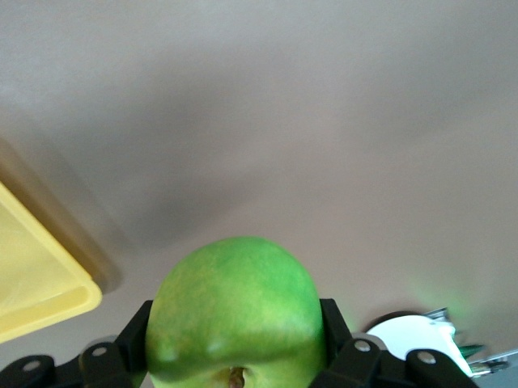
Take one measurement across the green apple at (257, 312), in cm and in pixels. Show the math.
True size ≈ 7.0 cm
Edge pixels: (150, 312), (320, 312)
Size in the image = 320 − 150 = 170 px
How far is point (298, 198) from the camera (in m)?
0.397
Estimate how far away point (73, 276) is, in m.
0.422
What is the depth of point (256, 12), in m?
0.291
